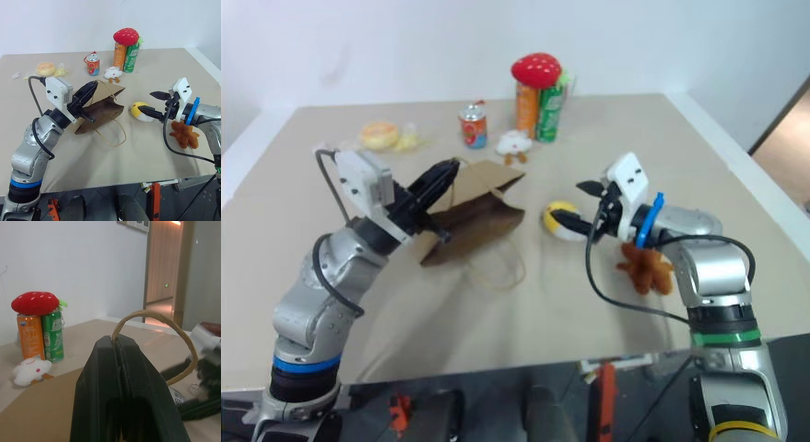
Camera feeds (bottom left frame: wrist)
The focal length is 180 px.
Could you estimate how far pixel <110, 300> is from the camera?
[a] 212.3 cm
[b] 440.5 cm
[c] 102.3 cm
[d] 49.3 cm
c
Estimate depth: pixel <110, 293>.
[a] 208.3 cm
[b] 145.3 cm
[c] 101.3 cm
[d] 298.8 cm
c
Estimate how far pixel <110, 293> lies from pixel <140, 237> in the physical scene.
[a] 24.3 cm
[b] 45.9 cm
b
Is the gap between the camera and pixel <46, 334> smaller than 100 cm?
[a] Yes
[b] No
a
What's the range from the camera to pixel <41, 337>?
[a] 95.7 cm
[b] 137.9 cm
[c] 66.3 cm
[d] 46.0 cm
d
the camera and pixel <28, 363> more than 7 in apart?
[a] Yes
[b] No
a
